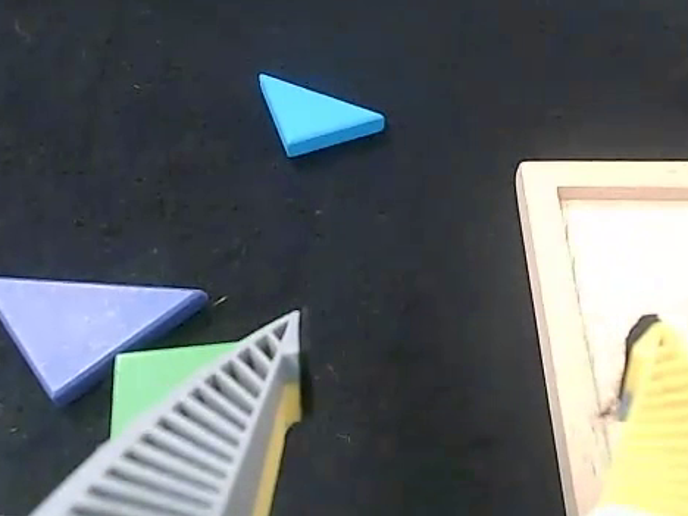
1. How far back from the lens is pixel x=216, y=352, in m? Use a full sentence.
From the viewpoint of this photo, pixel x=216, y=352 is 0.174 meters away.
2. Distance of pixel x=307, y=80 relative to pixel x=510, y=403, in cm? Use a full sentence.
As the crow flies, pixel x=510, y=403 to pixel x=307, y=80 is 12.9 centimeters.
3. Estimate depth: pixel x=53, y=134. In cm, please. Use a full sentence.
Seen from the camera, pixel x=53, y=134 lies at a depth of 22.4 centimeters.
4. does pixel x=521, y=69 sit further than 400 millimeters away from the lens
no
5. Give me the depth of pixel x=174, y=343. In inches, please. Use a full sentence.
Along the camera's viewing axis, pixel x=174, y=343 is 7.4 inches out.
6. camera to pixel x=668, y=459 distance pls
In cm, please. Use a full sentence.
The camera is separated from pixel x=668, y=459 by 9.3 centimeters.
